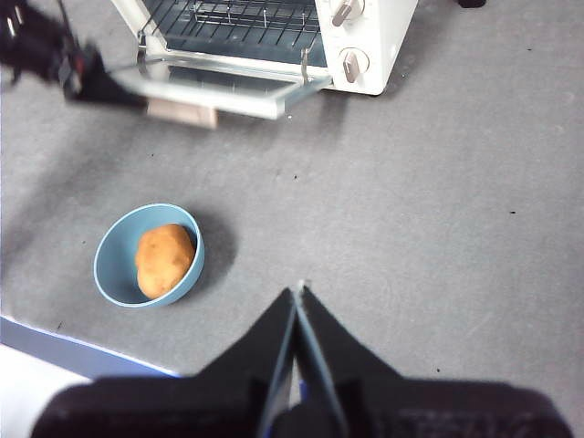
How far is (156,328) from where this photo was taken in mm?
463

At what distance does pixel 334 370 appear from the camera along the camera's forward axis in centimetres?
8.2

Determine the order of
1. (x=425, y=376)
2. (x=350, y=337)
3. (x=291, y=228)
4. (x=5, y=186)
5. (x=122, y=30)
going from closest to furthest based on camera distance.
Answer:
(x=350, y=337) < (x=425, y=376) < (x=291, y=228) < (x=5, y=186) < (x=122, y=30)

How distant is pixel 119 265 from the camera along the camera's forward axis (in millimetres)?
473

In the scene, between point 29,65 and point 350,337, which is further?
point 29,65

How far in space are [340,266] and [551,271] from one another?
0.208m

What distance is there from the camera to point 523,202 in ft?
1.466

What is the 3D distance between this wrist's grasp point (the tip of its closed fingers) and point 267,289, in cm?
33.1

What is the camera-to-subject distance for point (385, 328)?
0.414 metres

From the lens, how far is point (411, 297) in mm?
424

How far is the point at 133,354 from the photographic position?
1.487 feet

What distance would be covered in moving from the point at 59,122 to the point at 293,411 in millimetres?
684

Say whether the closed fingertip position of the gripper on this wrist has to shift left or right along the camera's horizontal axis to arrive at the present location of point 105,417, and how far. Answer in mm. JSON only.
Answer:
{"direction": "left", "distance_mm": 24}

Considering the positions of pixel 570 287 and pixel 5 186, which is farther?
pixel 5 186

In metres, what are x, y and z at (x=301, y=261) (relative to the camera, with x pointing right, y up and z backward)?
(0.003, -0.050, -0.466)

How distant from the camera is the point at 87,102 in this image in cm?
44.1

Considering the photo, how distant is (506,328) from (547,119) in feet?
0.850

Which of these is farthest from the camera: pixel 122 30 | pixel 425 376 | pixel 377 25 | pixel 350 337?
pixel 122 30

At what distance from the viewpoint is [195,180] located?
54.9 cm

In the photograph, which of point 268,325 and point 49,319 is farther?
point 49,319

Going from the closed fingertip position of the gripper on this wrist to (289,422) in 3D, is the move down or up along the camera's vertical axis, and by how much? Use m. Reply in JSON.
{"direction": "down", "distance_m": 0.030}

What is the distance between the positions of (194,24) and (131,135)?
20.1 centimetres

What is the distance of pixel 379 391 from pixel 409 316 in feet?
1.247

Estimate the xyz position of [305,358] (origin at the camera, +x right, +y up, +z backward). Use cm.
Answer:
(0.1, -3.6, -10.4)

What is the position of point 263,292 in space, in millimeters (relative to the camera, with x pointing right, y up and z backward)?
(-40, -84, -458)

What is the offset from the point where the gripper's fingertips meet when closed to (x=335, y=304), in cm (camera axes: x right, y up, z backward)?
(3.8, -6.6, -30.2)

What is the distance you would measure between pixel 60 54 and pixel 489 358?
501 mm
